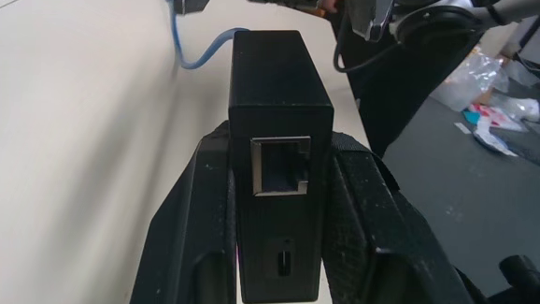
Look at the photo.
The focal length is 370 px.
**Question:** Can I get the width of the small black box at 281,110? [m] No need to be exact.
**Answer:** approximately 0.02 m

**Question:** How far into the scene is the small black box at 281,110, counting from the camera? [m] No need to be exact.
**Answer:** approximately 0.07 m

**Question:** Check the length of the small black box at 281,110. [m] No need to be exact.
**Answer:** approximately 0.08 m

